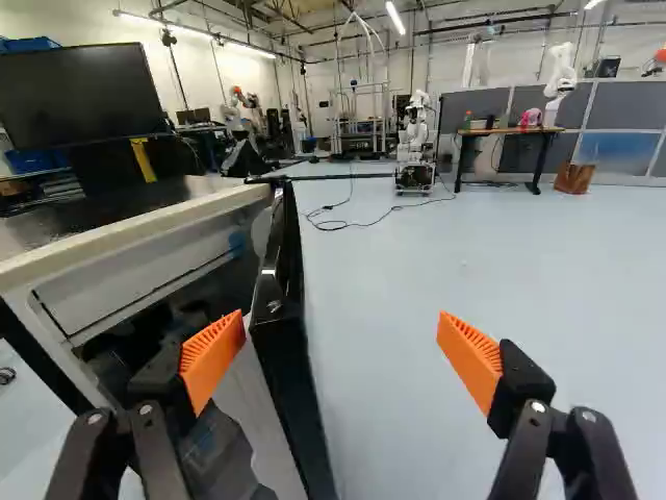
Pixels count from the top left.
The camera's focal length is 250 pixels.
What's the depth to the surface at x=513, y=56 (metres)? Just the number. 6.26
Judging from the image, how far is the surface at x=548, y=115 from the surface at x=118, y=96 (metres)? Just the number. 4.91
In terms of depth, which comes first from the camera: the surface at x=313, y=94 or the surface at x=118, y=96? surface at x=118, y=96
